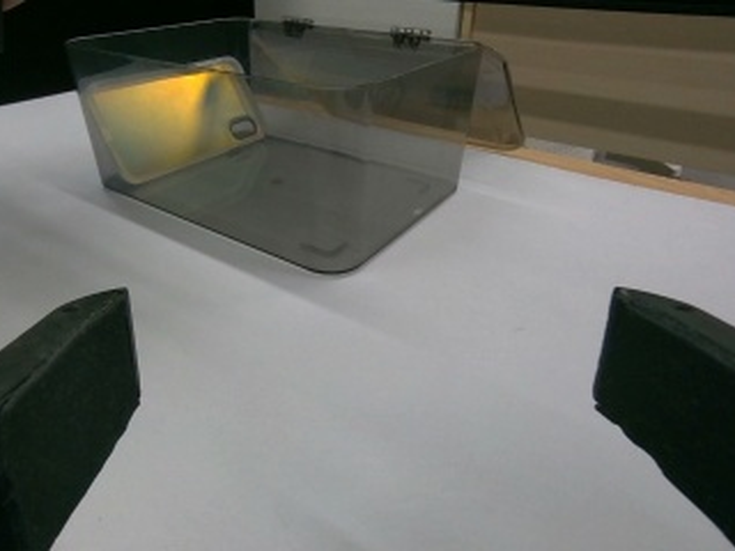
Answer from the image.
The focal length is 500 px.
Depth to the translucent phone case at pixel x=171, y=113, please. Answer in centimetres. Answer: 27.3 centimetres
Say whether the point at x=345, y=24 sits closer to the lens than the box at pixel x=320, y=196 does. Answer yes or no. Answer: No
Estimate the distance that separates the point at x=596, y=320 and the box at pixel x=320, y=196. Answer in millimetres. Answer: 146 millimetres
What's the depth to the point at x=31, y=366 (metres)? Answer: 0.061 metres
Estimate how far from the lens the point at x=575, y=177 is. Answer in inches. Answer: 15.9 inches
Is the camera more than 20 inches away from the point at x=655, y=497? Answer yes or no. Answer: No
